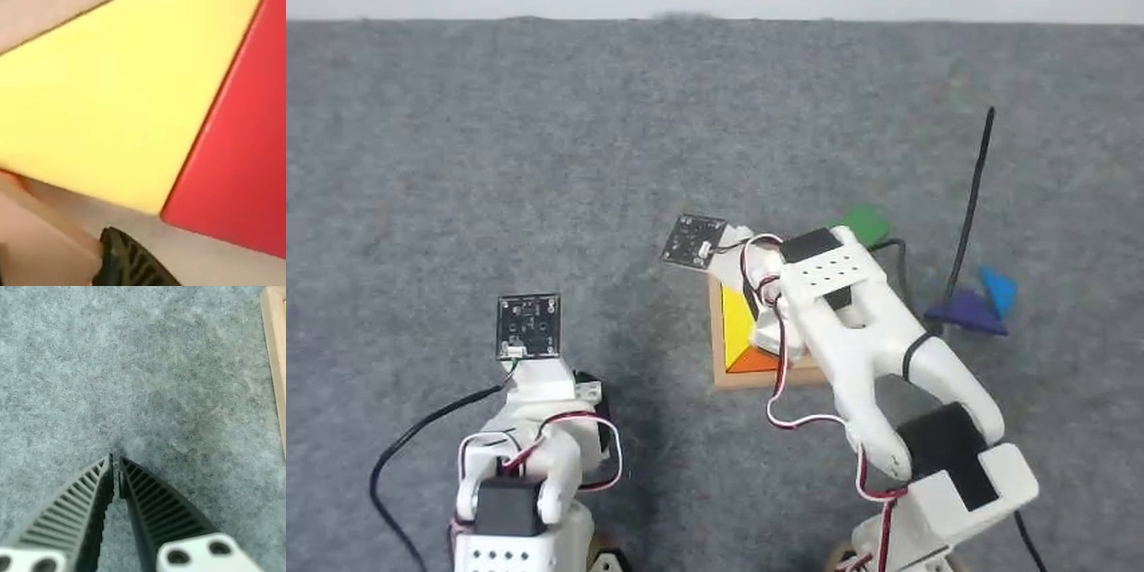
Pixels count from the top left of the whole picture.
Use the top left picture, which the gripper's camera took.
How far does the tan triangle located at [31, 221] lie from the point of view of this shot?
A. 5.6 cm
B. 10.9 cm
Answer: B
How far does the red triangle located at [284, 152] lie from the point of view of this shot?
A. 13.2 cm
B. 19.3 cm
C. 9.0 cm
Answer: A
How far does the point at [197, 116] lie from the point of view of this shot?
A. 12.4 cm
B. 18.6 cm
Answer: A
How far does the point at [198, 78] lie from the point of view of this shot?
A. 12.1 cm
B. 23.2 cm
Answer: A
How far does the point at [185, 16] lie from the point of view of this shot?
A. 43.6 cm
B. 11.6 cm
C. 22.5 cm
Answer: B
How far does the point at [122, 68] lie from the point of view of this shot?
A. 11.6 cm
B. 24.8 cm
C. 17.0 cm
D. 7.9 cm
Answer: A
